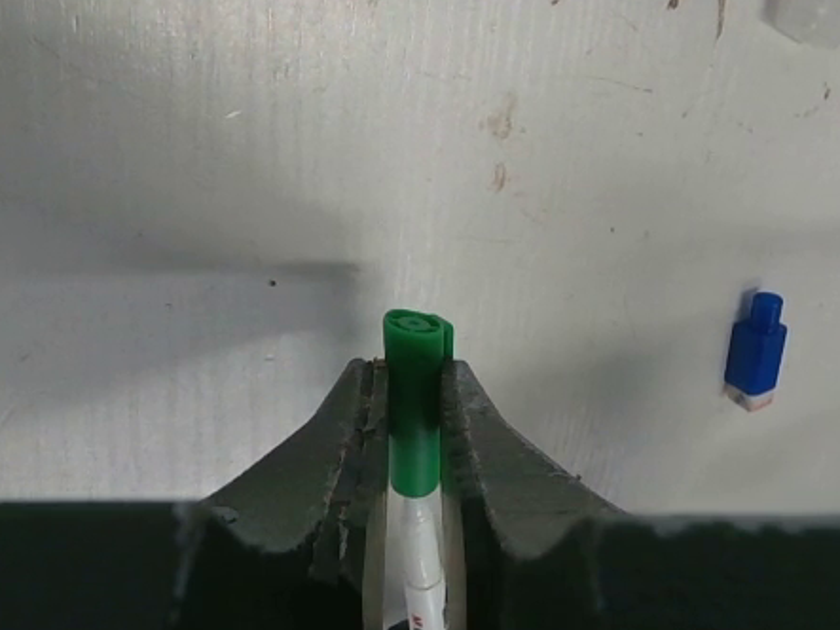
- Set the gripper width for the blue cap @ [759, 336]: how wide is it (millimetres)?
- ~17 mm
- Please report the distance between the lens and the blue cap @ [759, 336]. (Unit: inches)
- ~9.2 in
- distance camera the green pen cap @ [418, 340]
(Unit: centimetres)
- ~13.7 cm
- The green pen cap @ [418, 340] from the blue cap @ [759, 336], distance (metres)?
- ~0.146 m
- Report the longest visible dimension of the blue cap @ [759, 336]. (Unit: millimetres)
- ~35 mm
